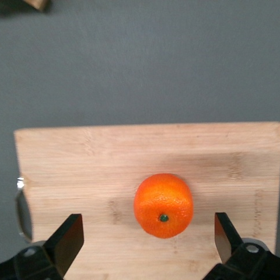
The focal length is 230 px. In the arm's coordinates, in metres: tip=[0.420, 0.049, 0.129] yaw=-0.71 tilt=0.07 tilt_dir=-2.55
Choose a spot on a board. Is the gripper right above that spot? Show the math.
Board: pixel (92, 169)
Where the gripper would land: (155, 189)
Error right in the picture: about -0.083 m
Error up in the picture: about 0.011 m
Picture right, in the arm's axes = (cos(yaw), sin(yaw)) = (cos(-0.71), sin(-0.71)) = (0.758, -0.652)
Picture up, in the arm's axes = (-sin(yaw), cos(yaw)) = (0.652, 0.758)
Move = error right * picture right + error up * picture up = -0.083 * (0.758, -0.652) + 0.011 * (0.652, 0.758) = (-0.056, 0.062) m
Target = tip + move = (0.420, 0.049) + (-0.056, 0.062) = (0.364, 0.111) m
Length of the move = sqrt((-0.056)^2 + 0.062^2) = 0.084 m
Lined up (within 0.02 m)? 0.084 >= 0.02, so no
